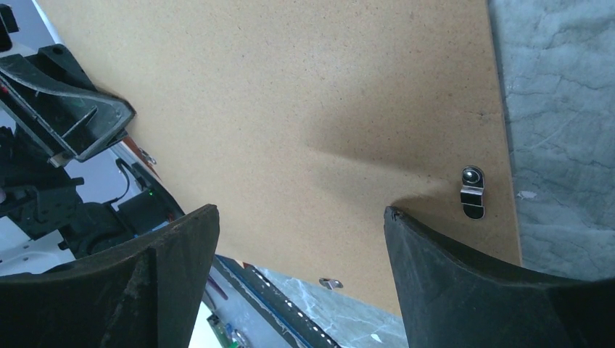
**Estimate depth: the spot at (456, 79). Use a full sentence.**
The estimated depth of the spot at (456, 79) from the camera is 4.0 in.

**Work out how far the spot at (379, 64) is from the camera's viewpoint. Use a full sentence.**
Measured from the camera, the spot at (379, 64) is 4.5 in away.

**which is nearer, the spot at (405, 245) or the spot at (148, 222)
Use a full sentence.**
Looking at the spot at (405, 245) and the spot at (148, 222), what sits nearer the lens is the spot at (405, 245).

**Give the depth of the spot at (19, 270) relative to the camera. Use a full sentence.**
The spot at (19, 270) sits 15.2 in from the camera.

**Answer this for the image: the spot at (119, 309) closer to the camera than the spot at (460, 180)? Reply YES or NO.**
YES

